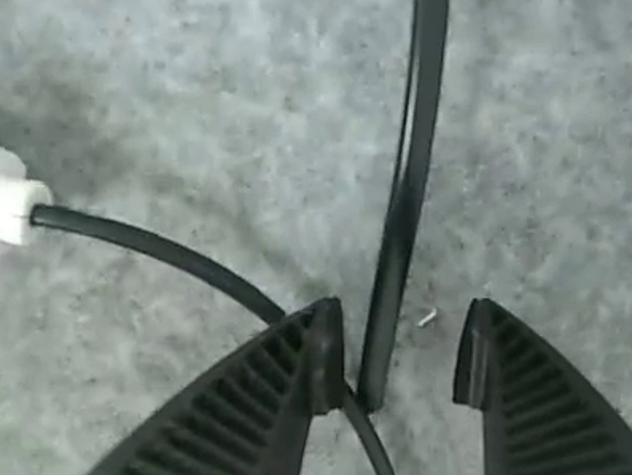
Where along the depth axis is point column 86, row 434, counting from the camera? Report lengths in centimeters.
About 14.5 centimeters.
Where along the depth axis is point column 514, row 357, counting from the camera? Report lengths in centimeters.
About 10.9 centimeters.
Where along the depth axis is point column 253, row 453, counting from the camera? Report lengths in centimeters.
About 9.4 centimeters.
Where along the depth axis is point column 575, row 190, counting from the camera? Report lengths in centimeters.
About 12.4 centimeters.
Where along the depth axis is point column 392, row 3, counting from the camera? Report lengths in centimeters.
About 11.9 centimeters.
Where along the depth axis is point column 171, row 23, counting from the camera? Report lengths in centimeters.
About 12.3 centimeters.
